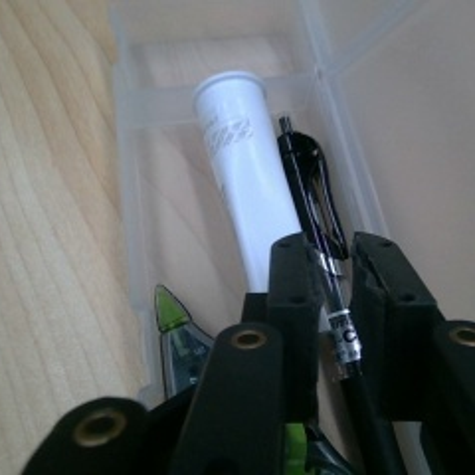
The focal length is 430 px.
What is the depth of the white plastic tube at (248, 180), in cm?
12.7
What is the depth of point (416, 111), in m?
0.18
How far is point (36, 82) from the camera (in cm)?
16.4
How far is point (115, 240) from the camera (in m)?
0.14
